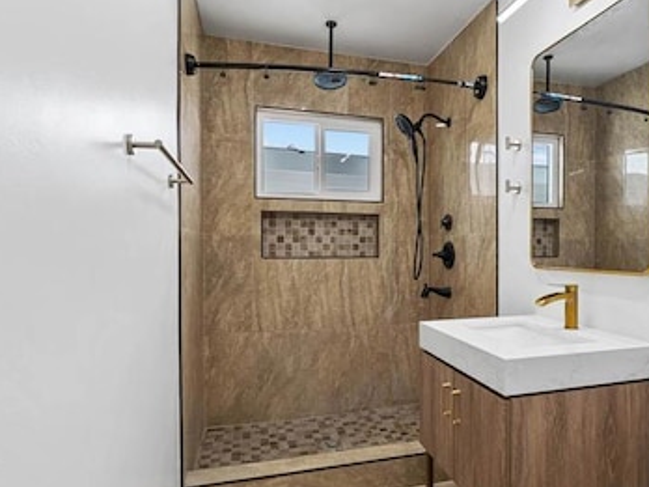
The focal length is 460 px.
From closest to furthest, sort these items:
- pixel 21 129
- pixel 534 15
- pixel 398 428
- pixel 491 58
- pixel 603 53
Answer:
pixel 21 129, pixel 603 53, pixel 534 15, pixel 491 58, pixel 398 428

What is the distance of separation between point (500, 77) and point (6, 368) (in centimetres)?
223

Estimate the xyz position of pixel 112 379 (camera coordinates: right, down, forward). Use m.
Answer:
(-0.46, 0.31, 1.12)

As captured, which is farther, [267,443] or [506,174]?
[267,443]

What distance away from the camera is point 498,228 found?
2.21 meters

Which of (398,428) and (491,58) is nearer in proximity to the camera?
(491,58)

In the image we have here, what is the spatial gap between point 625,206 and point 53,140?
5.09 ft

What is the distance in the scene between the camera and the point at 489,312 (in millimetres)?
2270

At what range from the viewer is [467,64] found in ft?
8.37

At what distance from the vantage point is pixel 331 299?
3.09 meters

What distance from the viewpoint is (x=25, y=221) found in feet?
2.38

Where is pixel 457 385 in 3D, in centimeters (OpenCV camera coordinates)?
(47, 48, 151)

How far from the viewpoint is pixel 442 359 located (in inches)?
64.5

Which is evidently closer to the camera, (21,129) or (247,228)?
(21,129)

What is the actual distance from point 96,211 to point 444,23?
2274 millimetres

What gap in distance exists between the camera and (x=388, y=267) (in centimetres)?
314

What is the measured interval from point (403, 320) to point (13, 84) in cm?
276

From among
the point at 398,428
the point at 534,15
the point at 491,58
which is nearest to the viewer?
the point at 534,15

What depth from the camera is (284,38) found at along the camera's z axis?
2909 mm

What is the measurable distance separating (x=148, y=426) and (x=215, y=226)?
5.27 ft

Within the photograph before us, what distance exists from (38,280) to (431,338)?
132 cm

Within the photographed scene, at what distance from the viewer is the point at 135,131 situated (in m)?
1.33

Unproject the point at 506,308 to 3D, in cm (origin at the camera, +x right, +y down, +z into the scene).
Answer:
(90, 32, 213)
